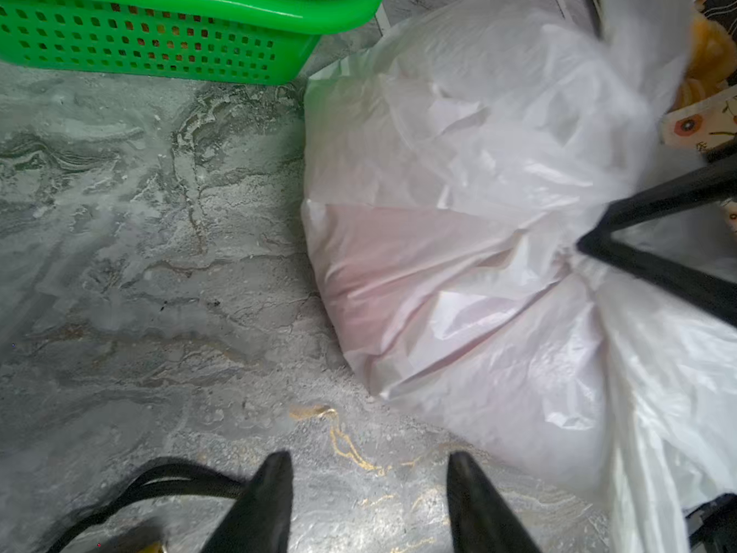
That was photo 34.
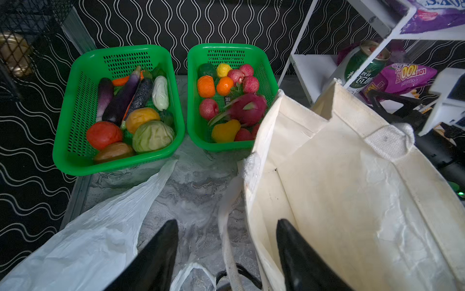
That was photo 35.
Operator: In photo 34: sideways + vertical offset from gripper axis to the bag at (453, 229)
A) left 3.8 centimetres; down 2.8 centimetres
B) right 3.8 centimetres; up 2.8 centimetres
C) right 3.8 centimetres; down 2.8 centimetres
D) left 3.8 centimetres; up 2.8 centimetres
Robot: B
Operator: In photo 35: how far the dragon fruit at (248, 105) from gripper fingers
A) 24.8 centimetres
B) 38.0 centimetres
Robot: B
